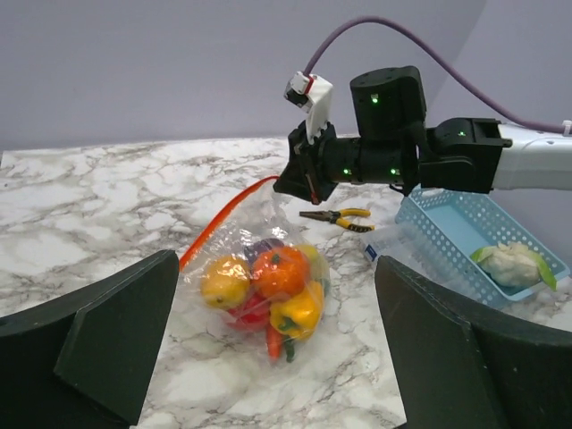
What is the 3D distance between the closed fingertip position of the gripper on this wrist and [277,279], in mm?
318

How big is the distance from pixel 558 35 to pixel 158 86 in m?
0.892

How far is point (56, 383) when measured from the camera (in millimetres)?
73

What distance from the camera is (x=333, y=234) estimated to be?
0.726 metres

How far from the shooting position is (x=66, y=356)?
7.6cm

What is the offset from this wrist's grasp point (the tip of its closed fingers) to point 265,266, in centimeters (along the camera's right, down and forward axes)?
(-2.4, 4.6, 32.3)

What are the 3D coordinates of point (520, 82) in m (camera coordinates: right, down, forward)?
(0.579, -0.340, 0.863)

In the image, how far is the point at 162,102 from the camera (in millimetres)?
769

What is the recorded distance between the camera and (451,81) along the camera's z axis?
1033 millimetres

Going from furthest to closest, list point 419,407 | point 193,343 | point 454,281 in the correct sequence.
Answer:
point 454,281
point 193,343
point 419,407

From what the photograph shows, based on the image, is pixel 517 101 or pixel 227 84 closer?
pixel 227 84

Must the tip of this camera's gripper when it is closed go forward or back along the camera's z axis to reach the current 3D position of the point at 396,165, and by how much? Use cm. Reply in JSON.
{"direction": "forward", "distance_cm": 23.6}

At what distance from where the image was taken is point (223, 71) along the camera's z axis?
771mm

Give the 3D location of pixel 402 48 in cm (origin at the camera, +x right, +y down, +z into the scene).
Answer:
(30.0, -44.6, 91.0)

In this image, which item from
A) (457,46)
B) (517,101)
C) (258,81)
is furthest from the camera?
(457,46)

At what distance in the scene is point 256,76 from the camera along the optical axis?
809mm

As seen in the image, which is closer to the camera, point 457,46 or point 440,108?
point 457,46

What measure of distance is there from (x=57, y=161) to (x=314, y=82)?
0.591 metres

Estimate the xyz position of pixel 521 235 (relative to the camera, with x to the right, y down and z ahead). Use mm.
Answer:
(498, 36, 740)

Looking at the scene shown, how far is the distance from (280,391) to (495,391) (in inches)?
18.75

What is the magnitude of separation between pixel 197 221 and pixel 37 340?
621mm

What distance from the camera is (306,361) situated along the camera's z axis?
1.718 ft

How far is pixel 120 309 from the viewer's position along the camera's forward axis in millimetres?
99

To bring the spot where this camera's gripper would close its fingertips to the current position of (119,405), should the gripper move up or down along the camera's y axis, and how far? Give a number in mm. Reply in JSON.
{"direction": "down", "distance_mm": 35}

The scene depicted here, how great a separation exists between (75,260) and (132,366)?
0.542 m

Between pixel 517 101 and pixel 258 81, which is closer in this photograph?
pixel 258 81

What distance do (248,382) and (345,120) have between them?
77.2cm
